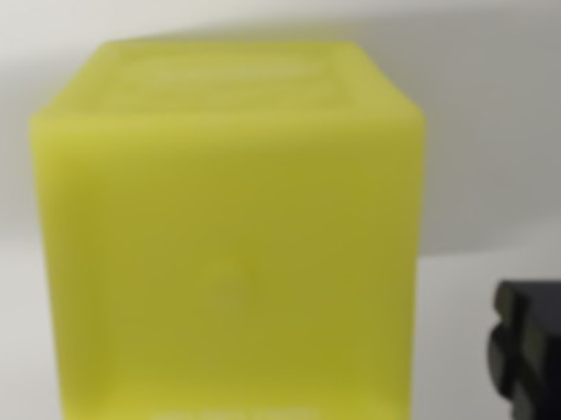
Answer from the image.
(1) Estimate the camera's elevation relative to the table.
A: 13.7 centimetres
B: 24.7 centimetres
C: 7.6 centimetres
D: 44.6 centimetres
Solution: A
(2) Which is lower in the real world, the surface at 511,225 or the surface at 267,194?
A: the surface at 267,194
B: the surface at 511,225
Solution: B
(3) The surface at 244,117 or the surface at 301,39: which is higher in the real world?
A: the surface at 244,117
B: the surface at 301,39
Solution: A
